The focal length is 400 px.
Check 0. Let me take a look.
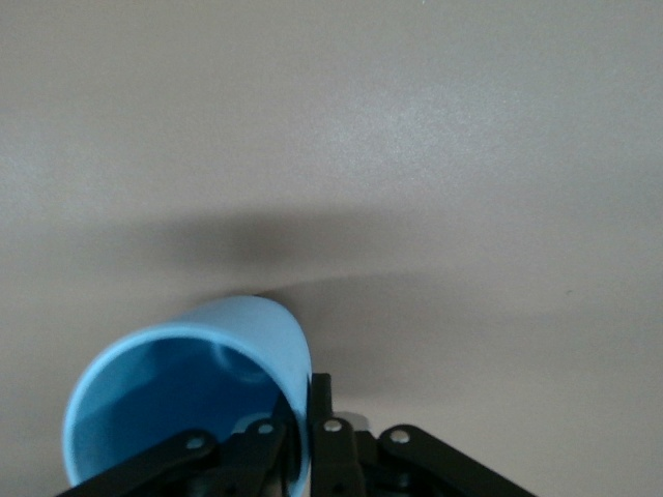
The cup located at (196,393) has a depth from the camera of 19.0 cm.
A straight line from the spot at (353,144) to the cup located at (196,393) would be 14.4 cm long.
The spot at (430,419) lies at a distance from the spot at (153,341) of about 15.3 cm.
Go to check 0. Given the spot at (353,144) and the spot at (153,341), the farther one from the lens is the spot at (353,144).
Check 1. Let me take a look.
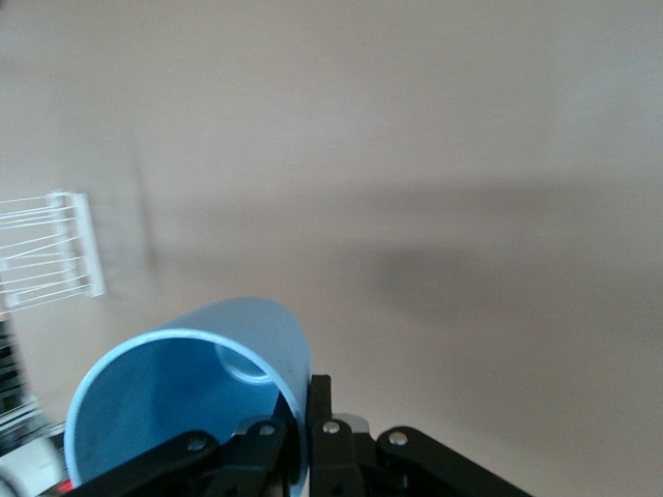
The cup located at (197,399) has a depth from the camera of 19.3 cm.
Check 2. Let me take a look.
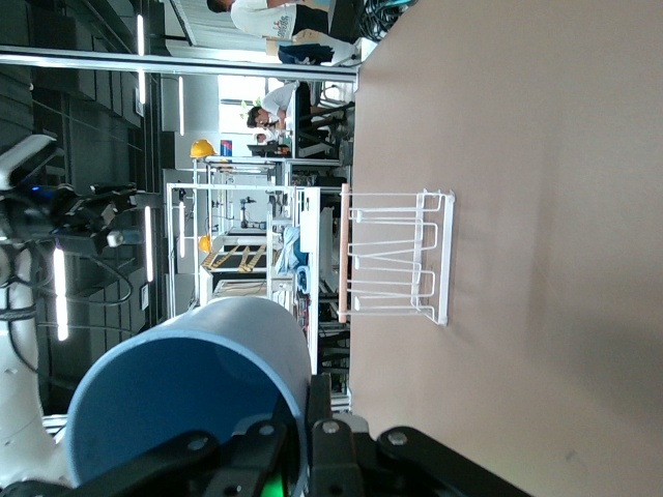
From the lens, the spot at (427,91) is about 79.1 cm away.
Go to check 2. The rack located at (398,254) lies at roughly 96.1 cm from the camera.
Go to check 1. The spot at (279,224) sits 53.7 cm from the camera.
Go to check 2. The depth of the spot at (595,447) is 39.3 cm.
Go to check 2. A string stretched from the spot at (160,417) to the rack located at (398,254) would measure 82.3 cm.
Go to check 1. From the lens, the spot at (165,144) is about 64.6 cm away.
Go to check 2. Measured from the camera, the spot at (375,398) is 120.0 cm away.
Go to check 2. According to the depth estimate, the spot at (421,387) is 84.1 cm from the camera.
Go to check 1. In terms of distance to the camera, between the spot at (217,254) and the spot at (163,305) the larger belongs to the spot at (163,305).
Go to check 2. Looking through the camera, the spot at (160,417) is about 17.3 cm away.
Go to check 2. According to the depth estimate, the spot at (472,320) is 62.8 cm from the camera.
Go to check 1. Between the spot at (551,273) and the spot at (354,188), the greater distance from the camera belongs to the spot at (354,188).
